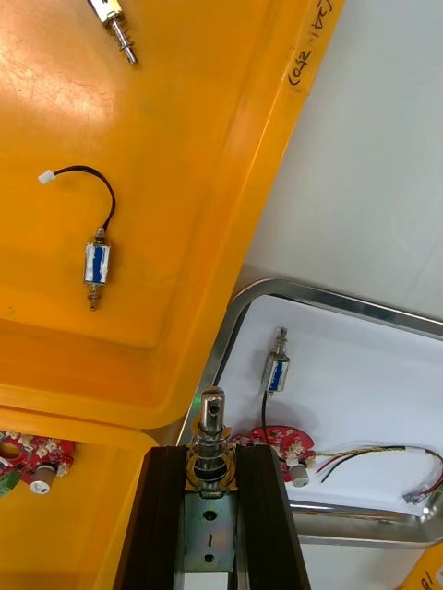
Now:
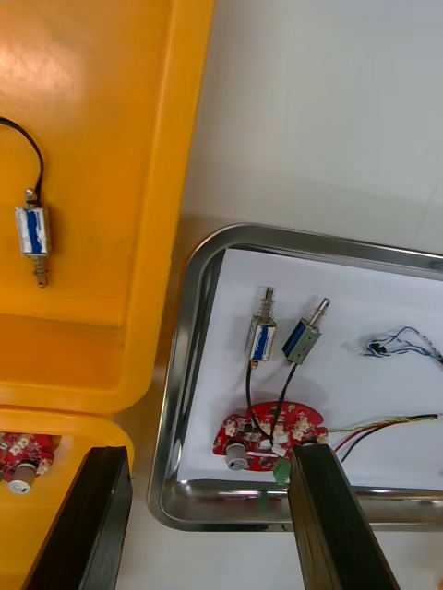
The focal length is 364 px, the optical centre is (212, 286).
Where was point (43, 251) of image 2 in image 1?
[102, 281]
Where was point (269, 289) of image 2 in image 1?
[283, 329]
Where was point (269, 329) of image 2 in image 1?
[284, 364]
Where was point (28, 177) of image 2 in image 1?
[95, 215]
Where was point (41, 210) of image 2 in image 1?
[108, 247]
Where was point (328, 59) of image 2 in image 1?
[357, 151]
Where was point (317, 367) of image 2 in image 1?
[314, 398]
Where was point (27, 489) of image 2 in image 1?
[47, 489]
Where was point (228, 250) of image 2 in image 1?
[256, 294]
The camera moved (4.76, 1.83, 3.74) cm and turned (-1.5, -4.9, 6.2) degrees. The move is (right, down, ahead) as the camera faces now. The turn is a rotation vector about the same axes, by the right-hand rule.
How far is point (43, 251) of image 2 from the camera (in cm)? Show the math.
Same point in image 1: (102, 281)
Lens distortion: small
Corrected for the turn = (102, 281) rotated by (1.5, 4.9, -6.2) degrees = (135, 282)
Shift in x = 135 - 43 = 92 px
Pixels from centre = 135 - 212 = -77 px
Depth = (focal length · move right - pixels from centre · move ahead) / shift = (364 · 4.76 - (-77) · 3.74) / 92 = (1732.64 - (-287.98)) / 92 = 2020.62 / 92 = 22.0 cm
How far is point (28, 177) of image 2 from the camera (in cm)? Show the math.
Same point in image 1: (95, 215)
Lens distortion: small
Corrected for the turn = (95, 215) rotated by (1.5, 4.9, -6.2) degrees = (121, 218)
Shift in x = 121 - 28 = 93 px
Pixels from centre = 121 - 212 = -91 px
Depth = (focal length · move right - pixels from centre · move ahead) / shift = (364 · 4.76 - (-91) · 3.74) / 93 = (1732.64 - (-340.34)) / 93 = 2072.98 / 93 = 22.3 cm
